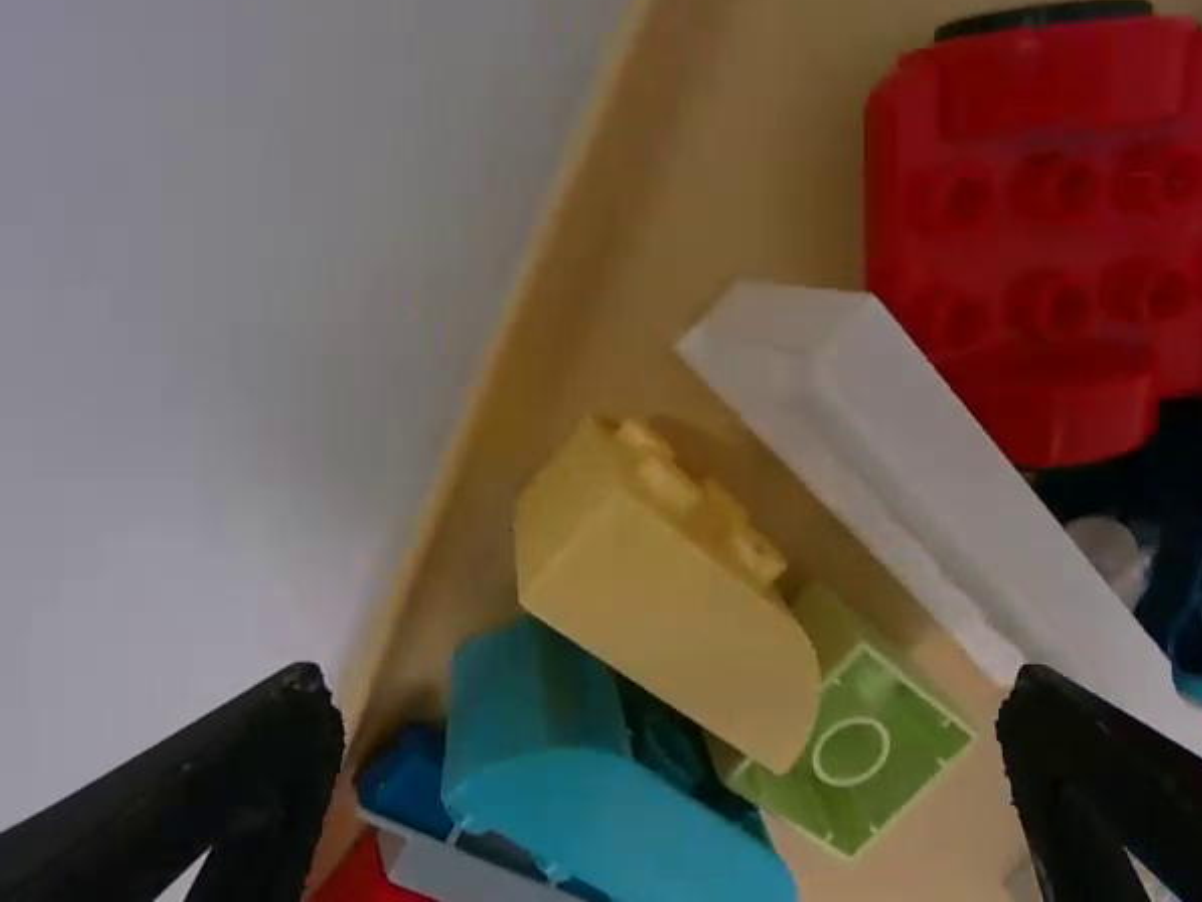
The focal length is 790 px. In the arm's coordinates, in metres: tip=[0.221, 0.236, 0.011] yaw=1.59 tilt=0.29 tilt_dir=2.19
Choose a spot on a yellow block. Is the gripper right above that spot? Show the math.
Yellow block: at (665, 600)
Spot straight below the gripper: (649, 669)
Offset right in the image ~ 0.002 m
Offset up in the image ~ 0.010 m
Image right, in the arm's axes = (cos(yaw), sin(yaw)) = (cos(1.59), sin(1.59)) = (-0.019, 1.000)
Image up, in the arm's axes = (-sin(yaw), cos(yaw)) = (-1.000, -0.019)
Move = offset right * image right + offset up * image up = 0.002 * (-0.019, 1.000) + 0.010 * (-1.000, -0.019) = (-0.010, 0.002) m
Target = tip + move = (0.221, 0.236) + (-0.010, 0.002) = (0.211, 0.238) m
Distance to move = sqrt((-0.010)**2 + 0.002**2) = 0.010 m
Lined up (within 0.02 m)? 0.010 < 0.02, so yes
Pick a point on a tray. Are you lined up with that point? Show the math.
Tray: at (768, 160)
Spot straight below the gripper: (649, 669)
Offset right in the image ~ 0.025 m
Offset up in the image ~ 0.065 m
Image right, in the arm's axes = (cos(yaw), sin(yaw)) = (cos(1.59), sin(1.59)) = (-0.019, 1.000)
Image up, in the arm's axes = (-sin(yaw), cos(yaw)) = (-1.000, -0.019)
Move = offset right * image right + offset up * image up = 0.025 * (-0.019, 1.000) + 0.065 * (-1.000, -0.019) = (-0.065, 0.024) m
Target = tip + move = (0.221, 0.236) + (-0.065, 0.024) = (0.156, 0.260) m
Distance to move = sqrt((-0.065)**2 + 0.024**2) = 0.069 m
Lined up (within 0.02 m)? 0.069 >= 0.02, so no
